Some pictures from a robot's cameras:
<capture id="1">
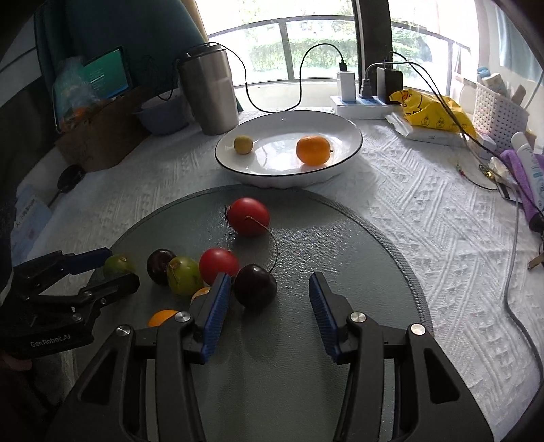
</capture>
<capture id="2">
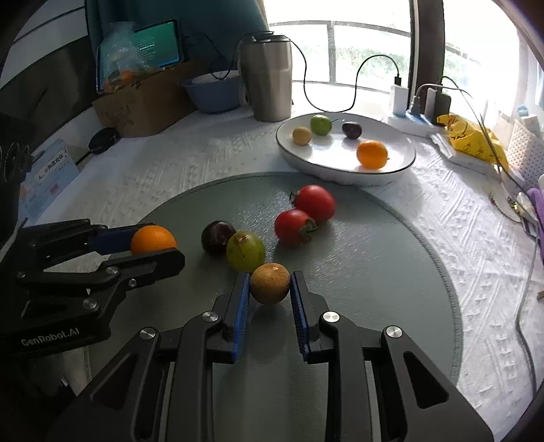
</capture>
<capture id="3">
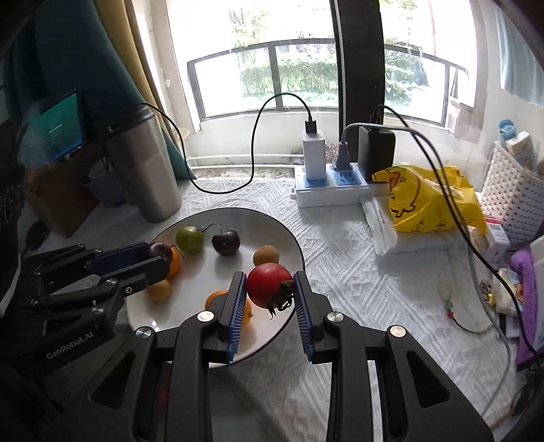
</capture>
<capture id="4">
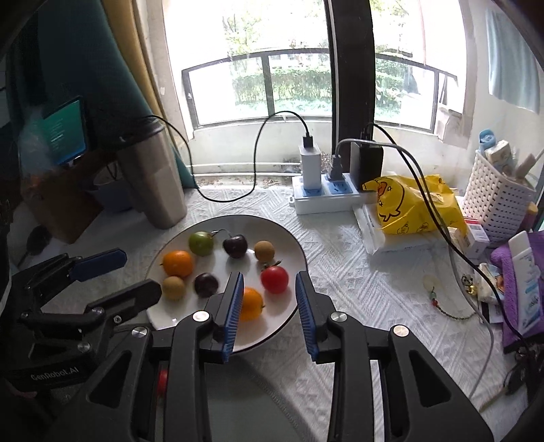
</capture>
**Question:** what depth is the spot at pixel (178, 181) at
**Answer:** 302 millimetres

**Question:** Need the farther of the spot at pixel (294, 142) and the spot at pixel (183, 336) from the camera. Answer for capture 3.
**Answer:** the spot at pixel (294, 142)

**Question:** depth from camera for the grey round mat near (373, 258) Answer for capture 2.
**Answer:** 144 millimetres

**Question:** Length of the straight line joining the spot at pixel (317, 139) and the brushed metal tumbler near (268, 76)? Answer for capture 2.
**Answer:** 140 millimetres

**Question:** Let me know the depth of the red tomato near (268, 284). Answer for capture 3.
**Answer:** 109 millimetres

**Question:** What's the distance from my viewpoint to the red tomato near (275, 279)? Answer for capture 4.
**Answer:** 192 millimetres

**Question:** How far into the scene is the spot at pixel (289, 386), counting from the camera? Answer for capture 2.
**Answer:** 93 millimetres

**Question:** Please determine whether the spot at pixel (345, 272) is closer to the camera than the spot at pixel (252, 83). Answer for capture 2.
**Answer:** yep

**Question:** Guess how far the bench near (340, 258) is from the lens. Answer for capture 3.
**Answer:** 202 millimetres

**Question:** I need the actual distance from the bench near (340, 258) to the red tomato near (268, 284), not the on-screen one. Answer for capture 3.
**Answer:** 118 millimetres

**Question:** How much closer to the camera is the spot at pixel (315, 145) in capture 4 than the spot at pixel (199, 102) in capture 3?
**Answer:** 1367 millimetres

